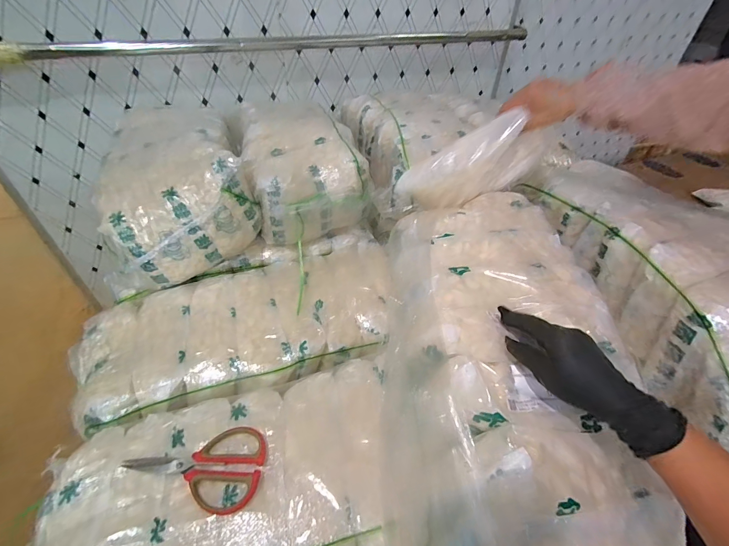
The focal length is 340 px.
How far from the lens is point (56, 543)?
0.419 meters

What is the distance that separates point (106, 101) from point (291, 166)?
753mm

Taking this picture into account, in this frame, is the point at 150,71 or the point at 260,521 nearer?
the point at 260,521

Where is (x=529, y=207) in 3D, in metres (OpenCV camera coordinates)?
(0.303, -0.120, 0.629)

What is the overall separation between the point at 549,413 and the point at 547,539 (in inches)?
4.19

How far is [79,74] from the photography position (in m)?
0.983

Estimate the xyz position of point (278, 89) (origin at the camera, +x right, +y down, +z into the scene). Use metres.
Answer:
(-0.307, -0.655, 1.224)

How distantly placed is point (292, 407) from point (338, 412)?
0.070 meters

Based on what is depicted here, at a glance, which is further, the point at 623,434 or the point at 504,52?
the point at 504,52

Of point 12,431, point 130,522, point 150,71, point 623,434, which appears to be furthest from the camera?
point 12,431

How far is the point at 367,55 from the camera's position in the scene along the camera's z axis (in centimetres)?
126.3

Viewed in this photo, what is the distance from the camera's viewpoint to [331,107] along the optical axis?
4.377 ft

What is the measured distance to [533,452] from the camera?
315 mm

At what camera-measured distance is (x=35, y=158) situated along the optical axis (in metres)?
1.064

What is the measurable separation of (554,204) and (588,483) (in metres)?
0.567

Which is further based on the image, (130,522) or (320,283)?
(320,283)

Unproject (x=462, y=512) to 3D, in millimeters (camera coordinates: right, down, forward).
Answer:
(86, 210, 300)

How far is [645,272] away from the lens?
0.538 meters

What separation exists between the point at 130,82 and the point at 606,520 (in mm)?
1430

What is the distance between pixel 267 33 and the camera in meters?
1.093

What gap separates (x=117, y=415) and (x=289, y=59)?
3.782 ft

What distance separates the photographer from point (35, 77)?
948 millimetres

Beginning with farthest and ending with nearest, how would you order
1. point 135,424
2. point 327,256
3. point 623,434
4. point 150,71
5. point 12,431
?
point 12,431, point 150,71, point 327,256, point 135,424, point 623,434
